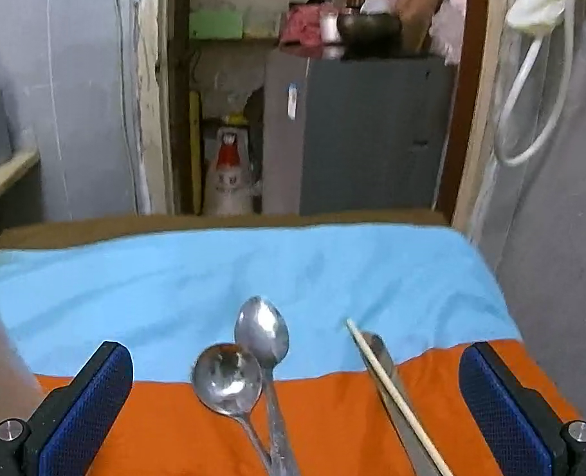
I want to know how far the surface at (270, 473) is from the camera. (in inches)
=> Roughly 7.2 inches.
Which one is more distant from the lens: the wooden chopstick at (425, 443) or the grey cabinet at (354, 136)?
=> The grey cabinet lies farther out.
Depth reading at the surface at (435, 385)? (in inches)
=> Around 9.6 inches.
